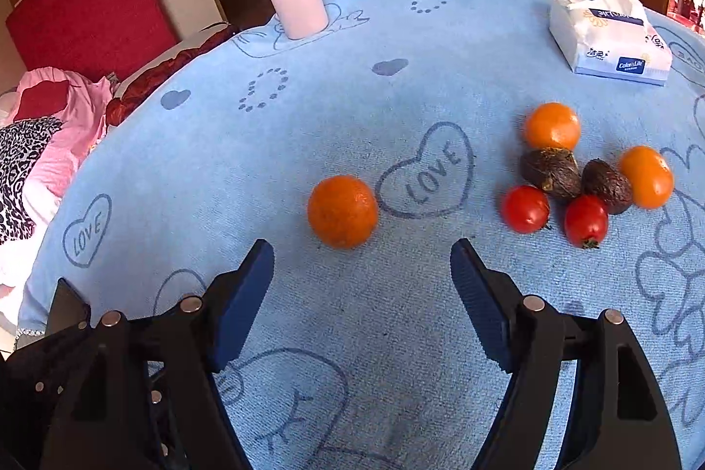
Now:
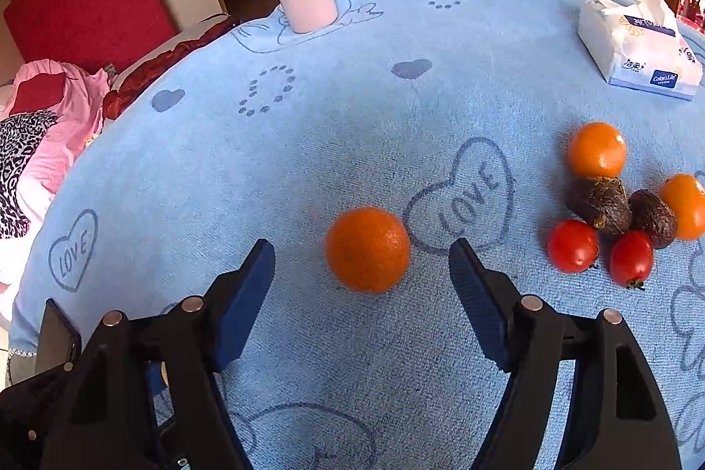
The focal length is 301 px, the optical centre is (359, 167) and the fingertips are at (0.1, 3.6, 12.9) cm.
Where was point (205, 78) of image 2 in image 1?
[208, 84]
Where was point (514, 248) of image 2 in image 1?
[473, 212]
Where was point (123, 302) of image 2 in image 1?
[131, 276]
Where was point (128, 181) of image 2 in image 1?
[138, 170]
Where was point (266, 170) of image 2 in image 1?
[261, 155]
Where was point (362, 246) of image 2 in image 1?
[334, 204]
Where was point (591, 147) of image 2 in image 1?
[543, 123]
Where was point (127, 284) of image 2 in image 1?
[135, 257]
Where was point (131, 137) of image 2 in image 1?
[141, 132]
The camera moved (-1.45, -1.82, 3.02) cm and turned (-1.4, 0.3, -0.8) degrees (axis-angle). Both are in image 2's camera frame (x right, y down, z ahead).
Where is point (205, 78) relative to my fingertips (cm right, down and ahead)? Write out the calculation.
Same point in image 1: (208, 84)
Lens distortion: too large to triangulate
Depth by eye ~ 26.4 cm
Right of the camera ~ -15.4 cm
Down from the camera ~ -8.8 cm
From the fingertips = (right, down, depth) - fingertips = (-15.4, -8.8, 26.4) - (0.1, 3.6, 12.9) = (-15.5, -12.4, 13.5) cm
Between the fingers? no
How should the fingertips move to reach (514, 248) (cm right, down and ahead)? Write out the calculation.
Same point in image 1: (473, 212)
Lens distortion: too large to triangulate
Depth by eye ~ 13.4 cm
Right of the camera ~ 7.9 cm
Down from the camera ~ 4.1 cm
From the fingertips = (right, down, depth) - fingertips = (7.9, 4.1, 13.4) - (0.1, 3.6, 12.9) = (7.8, 0.5, 0.5) cm
Between the fingers? no
